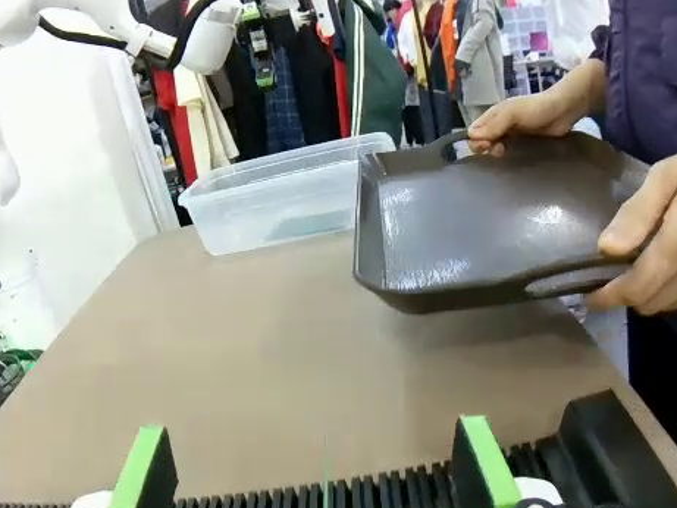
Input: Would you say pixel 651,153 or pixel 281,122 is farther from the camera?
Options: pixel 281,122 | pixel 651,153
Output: pixel 281,122
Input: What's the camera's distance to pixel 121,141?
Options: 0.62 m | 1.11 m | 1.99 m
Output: 1.99 m
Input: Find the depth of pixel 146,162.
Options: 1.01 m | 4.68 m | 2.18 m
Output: 2.18 m
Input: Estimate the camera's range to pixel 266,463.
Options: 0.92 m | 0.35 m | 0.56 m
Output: 0.35 m
